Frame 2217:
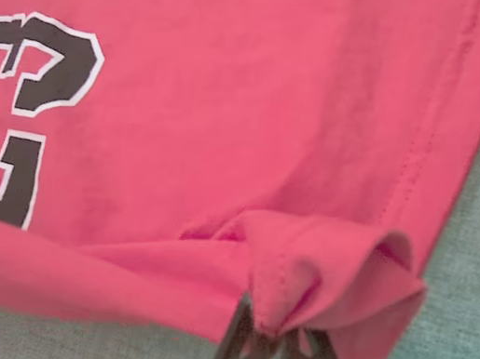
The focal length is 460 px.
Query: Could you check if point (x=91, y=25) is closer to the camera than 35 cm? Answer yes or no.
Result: Yes.
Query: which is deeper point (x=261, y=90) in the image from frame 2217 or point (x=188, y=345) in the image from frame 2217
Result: That's point (x=261, y=90) in the image from frame 2217.
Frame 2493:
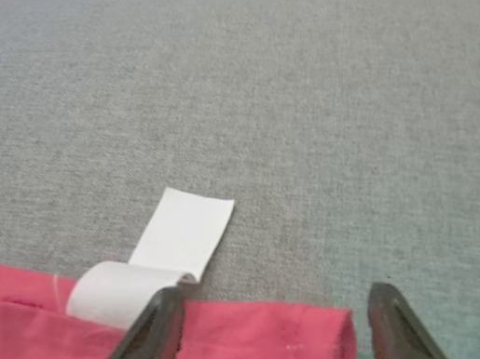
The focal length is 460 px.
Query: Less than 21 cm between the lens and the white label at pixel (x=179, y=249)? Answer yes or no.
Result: Yes.
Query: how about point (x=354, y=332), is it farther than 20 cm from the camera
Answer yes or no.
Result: No.
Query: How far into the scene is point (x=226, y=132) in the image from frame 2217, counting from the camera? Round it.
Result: About 15 cm from the camera.
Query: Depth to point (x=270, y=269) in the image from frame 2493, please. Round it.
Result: Approximately 14 cm.
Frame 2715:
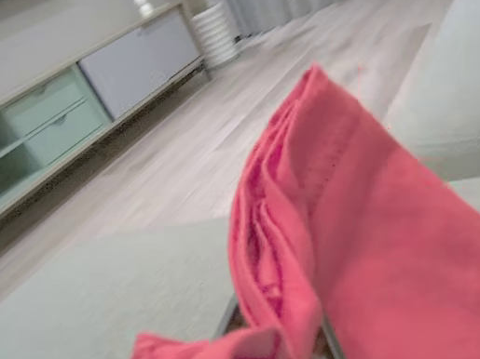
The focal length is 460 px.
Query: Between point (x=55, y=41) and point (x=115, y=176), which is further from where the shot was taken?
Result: Point (x=55, y=41) sits farther back.
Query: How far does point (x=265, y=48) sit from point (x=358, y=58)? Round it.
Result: I'd say 135 cm.
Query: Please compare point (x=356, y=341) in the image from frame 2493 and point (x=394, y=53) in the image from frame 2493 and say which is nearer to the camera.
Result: Point (x=356, y=341) in the image from frame 2493 sits closer.
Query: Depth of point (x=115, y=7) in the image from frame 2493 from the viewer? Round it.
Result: Its depth is about 26 cm.
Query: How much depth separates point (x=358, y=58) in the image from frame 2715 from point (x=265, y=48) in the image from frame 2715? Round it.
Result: That's about 125 cm.
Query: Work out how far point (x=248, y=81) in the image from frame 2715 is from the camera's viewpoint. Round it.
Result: That's 273 cm.
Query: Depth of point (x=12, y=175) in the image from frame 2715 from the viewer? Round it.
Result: Its depth is about 210 cm.
